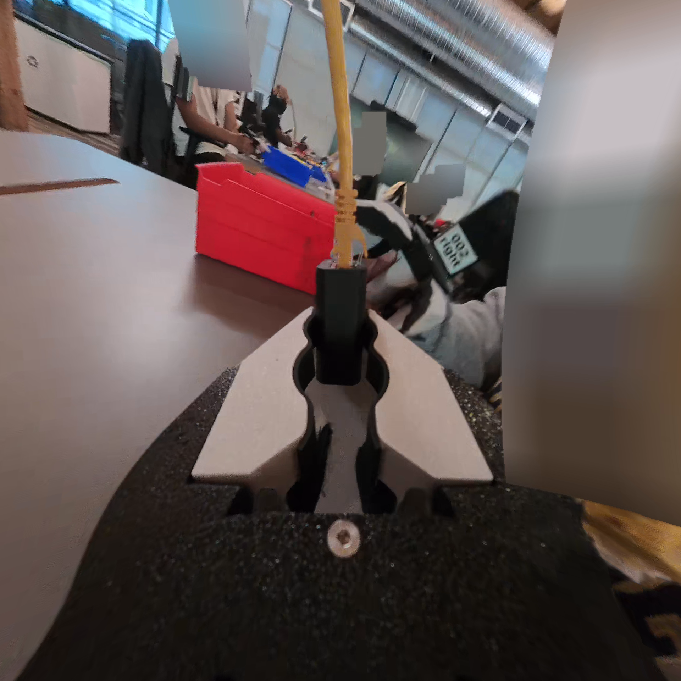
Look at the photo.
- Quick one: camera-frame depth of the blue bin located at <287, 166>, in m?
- 1.689 m.
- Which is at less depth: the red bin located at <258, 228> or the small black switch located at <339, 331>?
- The small black switch.
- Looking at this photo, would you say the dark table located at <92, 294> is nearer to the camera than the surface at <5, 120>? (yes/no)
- Yes.
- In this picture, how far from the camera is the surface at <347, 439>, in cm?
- 22.7 cm.
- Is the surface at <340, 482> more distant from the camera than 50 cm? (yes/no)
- No.
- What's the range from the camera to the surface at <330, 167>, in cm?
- 285.1 cm.
